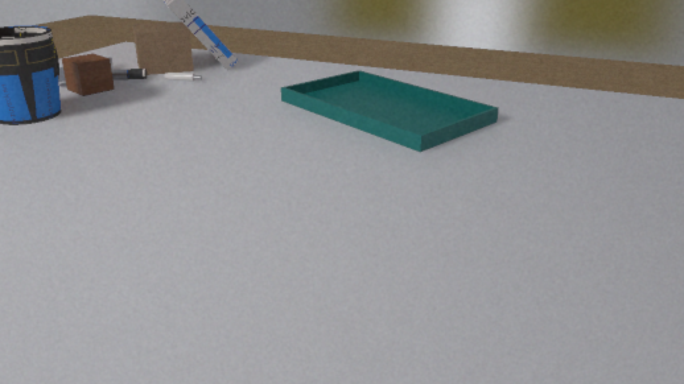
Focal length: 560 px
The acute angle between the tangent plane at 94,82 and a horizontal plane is 90 deg.
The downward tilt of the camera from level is 26 deg.
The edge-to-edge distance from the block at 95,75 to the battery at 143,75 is 16 millimetres.
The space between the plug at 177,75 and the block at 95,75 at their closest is 70 millimetres.
